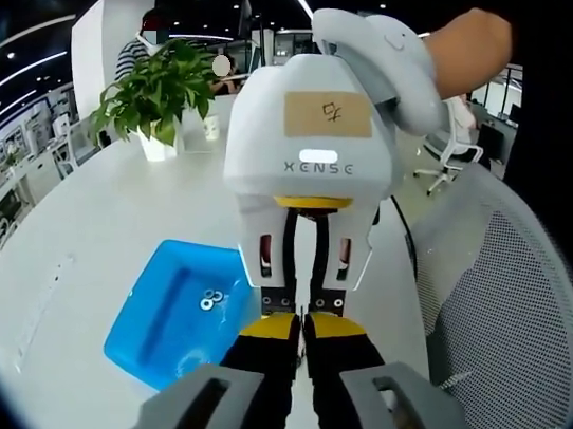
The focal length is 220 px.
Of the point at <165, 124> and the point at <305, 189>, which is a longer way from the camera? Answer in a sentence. Given the point at <165, 124> and the point at <305, 189>, the farther one from the lens is the point at <165, 124>.
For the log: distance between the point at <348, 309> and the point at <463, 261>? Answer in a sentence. The real-world distance between the point at <348, 309> and the point at <463, 261> is approximately 6.4 in.
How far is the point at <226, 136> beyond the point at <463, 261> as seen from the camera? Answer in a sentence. The extra depth of the point at <226, 136> over the point at <463, 261> is 18.7 in.
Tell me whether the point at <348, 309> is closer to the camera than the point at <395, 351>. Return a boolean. False
